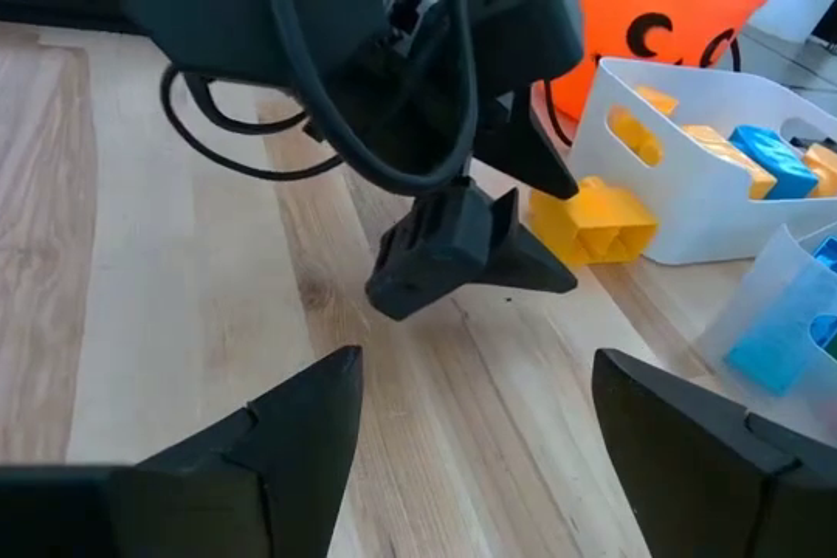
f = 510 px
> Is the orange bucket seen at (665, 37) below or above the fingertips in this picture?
above
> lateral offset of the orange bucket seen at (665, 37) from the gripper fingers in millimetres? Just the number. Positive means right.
169
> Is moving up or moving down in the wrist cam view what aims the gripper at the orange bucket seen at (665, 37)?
up
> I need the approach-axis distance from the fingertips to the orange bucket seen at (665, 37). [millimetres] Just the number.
338
